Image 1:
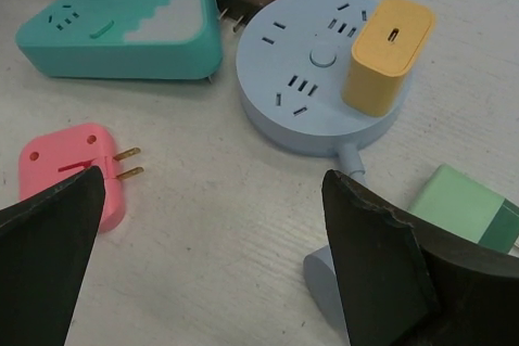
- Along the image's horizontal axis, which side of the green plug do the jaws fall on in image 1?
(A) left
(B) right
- (A)
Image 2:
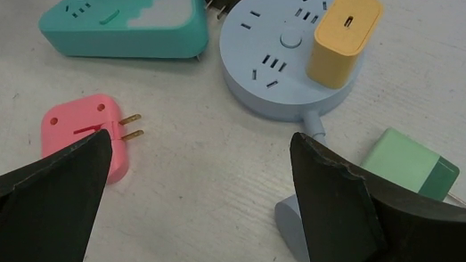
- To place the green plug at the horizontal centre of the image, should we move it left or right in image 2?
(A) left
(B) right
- (A)
